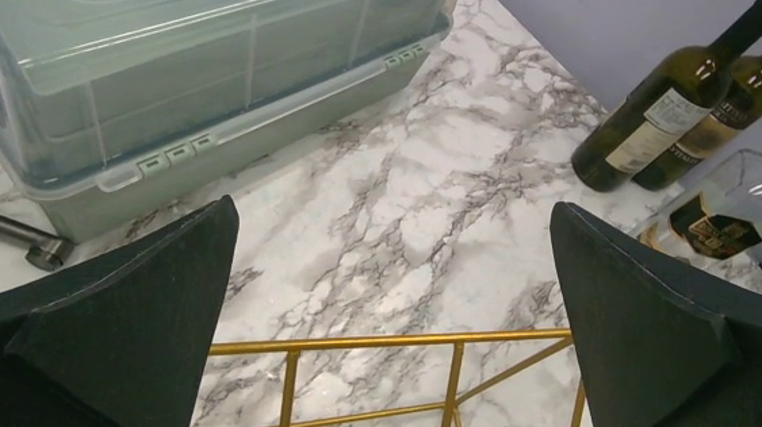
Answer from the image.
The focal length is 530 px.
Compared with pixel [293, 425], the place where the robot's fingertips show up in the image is higher.
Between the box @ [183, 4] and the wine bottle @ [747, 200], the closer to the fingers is the box.
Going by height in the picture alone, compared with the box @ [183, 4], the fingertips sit lower.
